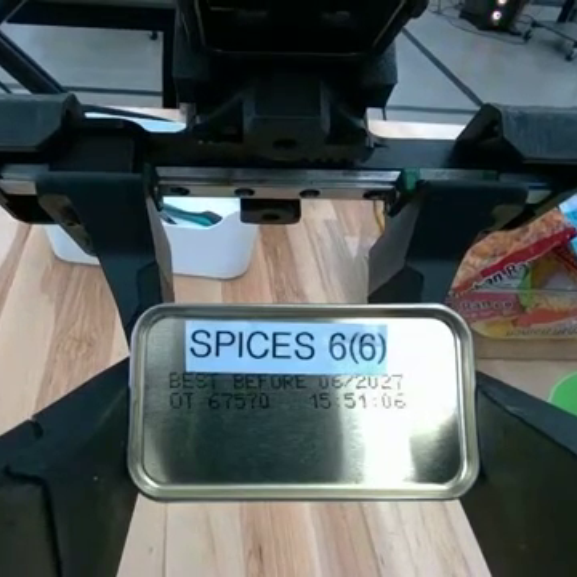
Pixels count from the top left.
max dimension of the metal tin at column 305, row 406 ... 57mm
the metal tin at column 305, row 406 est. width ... 32mm
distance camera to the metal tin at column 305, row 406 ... 88mm
